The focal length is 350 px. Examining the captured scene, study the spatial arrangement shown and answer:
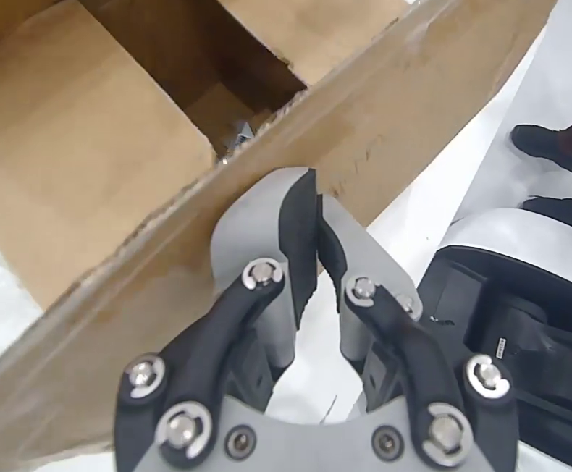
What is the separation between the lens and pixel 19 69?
19.2cm

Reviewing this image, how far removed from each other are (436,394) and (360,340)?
0.078ft

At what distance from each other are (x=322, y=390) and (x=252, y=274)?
27.7cm

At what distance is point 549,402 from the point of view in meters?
0.602

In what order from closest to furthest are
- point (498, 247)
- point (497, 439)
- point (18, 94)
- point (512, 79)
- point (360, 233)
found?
point (497, 439) < point (360, 233) < point (18, 94) < point (512, 79) < point (498, 247)

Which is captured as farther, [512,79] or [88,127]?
[512,79]

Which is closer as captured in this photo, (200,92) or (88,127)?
(88,127)

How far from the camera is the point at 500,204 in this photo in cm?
103.9

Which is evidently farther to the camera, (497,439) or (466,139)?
(466,139)

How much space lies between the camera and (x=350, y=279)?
0.301 ft

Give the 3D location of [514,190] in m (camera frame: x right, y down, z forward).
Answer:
(0.747, -0.144, 1.051)

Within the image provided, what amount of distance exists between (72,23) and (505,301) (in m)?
0.847

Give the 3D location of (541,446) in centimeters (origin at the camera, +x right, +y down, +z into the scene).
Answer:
(45.7, 38.2, 59.3)

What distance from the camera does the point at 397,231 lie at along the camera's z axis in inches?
14.43

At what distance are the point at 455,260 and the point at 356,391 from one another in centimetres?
50.9

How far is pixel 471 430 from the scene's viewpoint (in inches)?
2.56

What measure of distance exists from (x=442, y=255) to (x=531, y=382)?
0.291 meters

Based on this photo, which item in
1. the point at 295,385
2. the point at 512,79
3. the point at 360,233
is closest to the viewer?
the point at 360,233

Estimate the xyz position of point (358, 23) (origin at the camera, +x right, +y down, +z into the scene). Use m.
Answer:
(0.050, -0.148, 0.223)

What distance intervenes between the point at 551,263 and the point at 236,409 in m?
0.783

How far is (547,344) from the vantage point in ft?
2.116

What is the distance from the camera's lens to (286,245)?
0.102 metres

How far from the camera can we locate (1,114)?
0.615 ft
